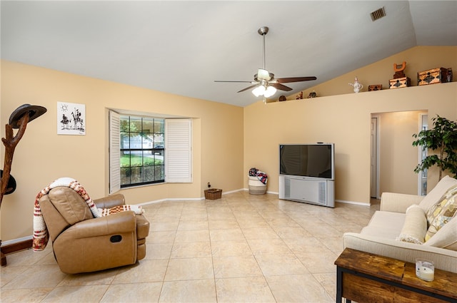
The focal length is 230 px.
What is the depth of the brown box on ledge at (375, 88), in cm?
502.7
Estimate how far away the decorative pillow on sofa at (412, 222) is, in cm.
189.5
